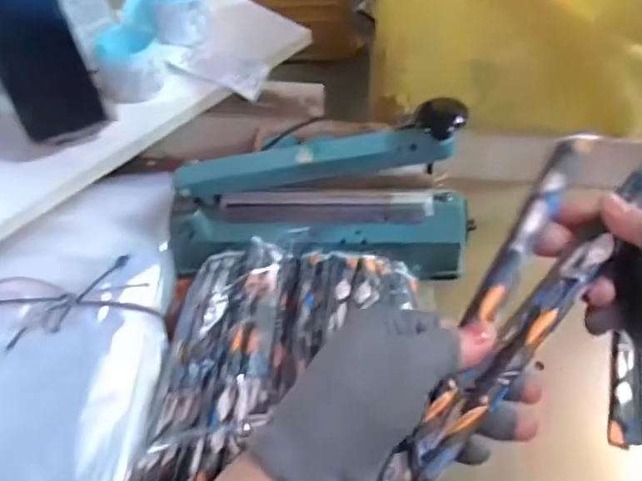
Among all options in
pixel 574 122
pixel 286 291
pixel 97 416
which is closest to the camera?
pixel 97 416

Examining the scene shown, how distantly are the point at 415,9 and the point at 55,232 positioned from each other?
0.445 m

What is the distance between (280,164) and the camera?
0.514m

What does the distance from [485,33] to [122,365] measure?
46.6 centimetres

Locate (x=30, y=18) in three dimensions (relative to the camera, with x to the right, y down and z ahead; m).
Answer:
(-0.261, -0.199, 0.509)

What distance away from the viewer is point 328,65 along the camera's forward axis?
5.388 feet

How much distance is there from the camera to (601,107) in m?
0.584

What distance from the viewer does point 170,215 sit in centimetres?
56.0

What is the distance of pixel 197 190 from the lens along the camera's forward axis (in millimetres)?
537

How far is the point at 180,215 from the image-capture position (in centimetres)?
55.6

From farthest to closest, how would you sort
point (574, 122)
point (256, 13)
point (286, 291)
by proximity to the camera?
point (256, 13), point (574, 122), point (286, 291)

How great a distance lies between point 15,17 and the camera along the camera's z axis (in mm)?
502

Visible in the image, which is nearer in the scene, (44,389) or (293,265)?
(44,389)

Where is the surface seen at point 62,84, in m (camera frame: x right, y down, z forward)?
(-0.247, -0.149, 0.539)

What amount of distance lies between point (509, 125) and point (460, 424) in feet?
1.460

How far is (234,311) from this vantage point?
1.675 feet

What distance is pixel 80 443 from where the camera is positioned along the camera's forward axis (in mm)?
459

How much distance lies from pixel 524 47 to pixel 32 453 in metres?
0.571

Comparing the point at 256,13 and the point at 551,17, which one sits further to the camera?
the point at 256,13

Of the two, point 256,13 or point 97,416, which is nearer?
point 97,416

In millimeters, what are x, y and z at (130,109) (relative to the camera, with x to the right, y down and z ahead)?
(-201, -139, 595)

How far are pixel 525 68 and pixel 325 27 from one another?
3.653 ft

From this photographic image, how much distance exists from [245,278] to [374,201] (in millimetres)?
147
